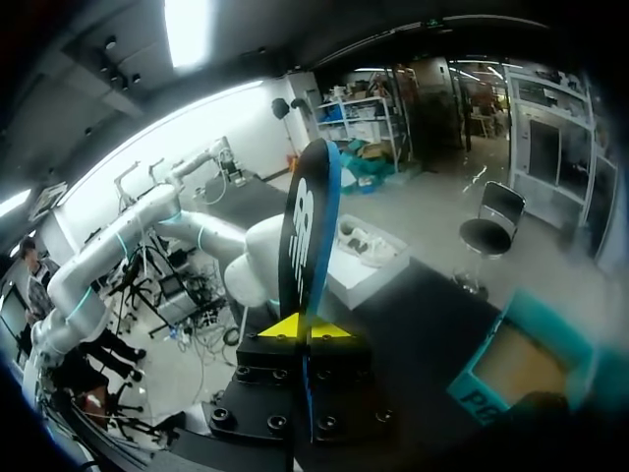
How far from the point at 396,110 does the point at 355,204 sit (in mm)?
1706

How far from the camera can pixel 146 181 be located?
10.918 feet

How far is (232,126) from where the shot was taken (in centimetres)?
394.5

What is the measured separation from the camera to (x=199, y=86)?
10.075 ft

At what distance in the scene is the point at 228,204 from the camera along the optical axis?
6.489 feet

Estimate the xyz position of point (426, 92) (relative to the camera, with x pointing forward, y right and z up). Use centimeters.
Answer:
(357.8, 292.4, 359.6)

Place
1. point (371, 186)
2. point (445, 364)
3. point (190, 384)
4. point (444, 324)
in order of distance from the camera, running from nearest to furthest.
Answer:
1. point (445, 364)
2. point (444, 324)
3. point (190, 384)
4. point (371, 186)

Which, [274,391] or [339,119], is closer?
[274,391]

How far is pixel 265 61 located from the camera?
3.470 meters

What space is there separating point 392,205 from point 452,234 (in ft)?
3.236

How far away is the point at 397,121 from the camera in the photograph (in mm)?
2823

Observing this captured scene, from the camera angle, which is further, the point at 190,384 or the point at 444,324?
the point at 190,384

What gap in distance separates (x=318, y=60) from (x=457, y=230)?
464.8cm

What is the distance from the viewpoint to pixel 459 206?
213.2 cm

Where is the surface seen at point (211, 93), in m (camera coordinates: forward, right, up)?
(3.340, -2.083, 3.121)

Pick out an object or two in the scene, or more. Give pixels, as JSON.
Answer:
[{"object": "insole", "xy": [307, 220]}]

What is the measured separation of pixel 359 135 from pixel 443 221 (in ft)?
7.537

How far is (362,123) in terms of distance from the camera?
3.226m
